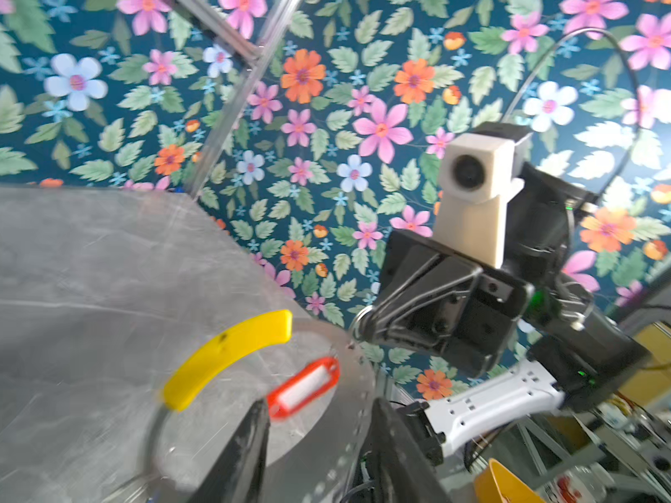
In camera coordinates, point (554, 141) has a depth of 24.2 in.
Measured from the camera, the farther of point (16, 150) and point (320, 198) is point (320, 198).
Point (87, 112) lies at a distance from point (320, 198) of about 19.9 in.
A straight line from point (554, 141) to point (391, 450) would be 29.2 in long.
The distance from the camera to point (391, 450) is 3.1 in.
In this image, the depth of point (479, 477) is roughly 25.1 in.
